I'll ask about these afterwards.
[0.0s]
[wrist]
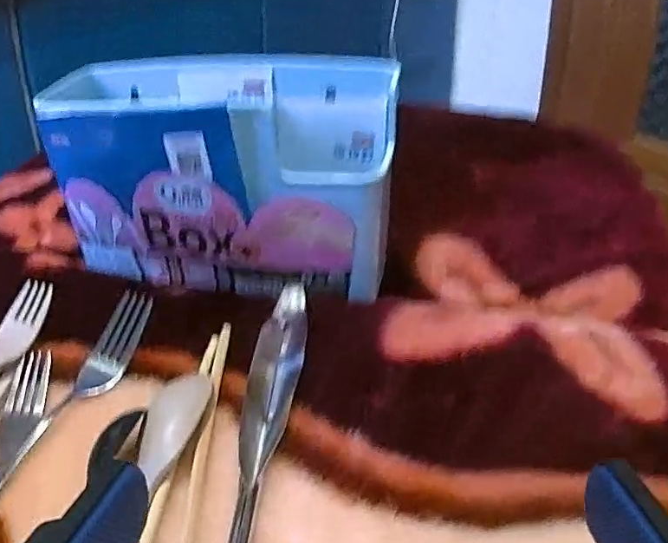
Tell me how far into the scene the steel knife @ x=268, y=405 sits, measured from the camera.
21.0 cm.
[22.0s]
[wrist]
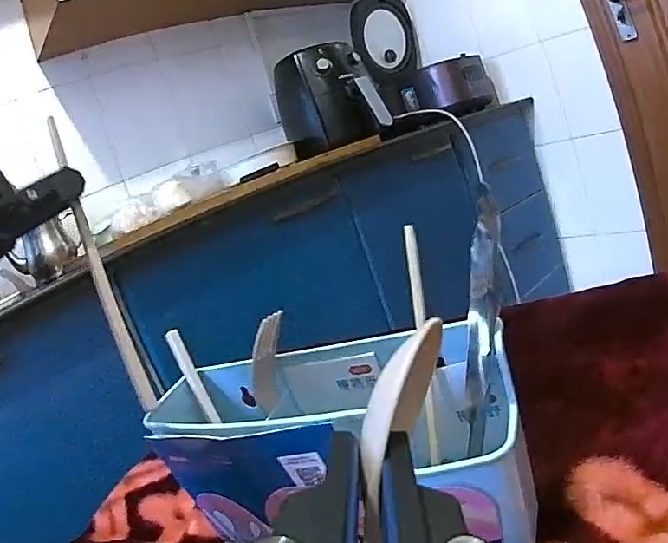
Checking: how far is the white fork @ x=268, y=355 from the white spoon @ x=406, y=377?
16.3 cm.
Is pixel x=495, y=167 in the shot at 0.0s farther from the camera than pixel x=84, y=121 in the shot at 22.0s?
No.
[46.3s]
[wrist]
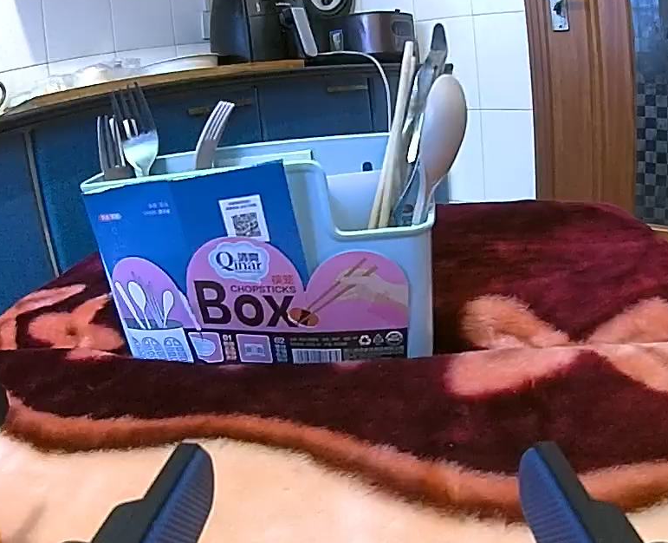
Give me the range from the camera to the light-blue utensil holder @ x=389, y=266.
25.5 cm.
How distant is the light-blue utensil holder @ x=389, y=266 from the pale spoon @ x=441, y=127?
7.3 cm.
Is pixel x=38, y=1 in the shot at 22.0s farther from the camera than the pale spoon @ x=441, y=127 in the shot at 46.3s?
Yes.
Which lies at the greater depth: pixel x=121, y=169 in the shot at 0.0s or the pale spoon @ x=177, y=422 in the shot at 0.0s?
Pixel x=121, y=169 in the shot at 0.0s.
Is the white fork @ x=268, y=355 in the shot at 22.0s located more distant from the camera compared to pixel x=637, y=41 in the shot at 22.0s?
No.
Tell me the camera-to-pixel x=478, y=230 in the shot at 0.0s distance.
32.5 cm.
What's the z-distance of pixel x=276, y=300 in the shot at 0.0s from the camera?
27.4 cm.
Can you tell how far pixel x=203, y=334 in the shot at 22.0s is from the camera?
82.5 cm.
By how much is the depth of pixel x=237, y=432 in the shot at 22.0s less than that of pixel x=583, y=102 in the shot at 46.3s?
107.5 cm.
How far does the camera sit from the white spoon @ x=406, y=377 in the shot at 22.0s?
12.9 cm.
